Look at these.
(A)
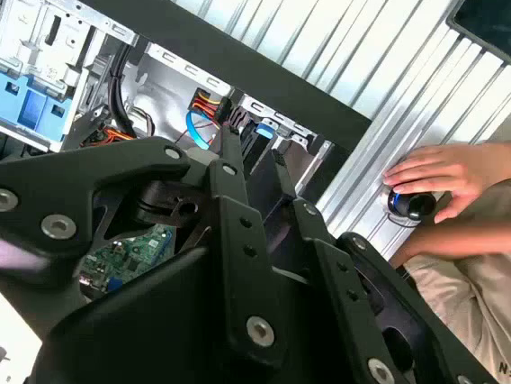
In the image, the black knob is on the right.
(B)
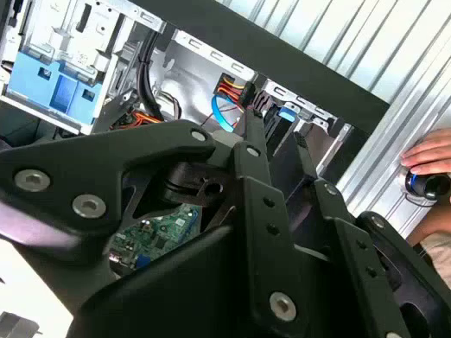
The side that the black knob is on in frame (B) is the right.
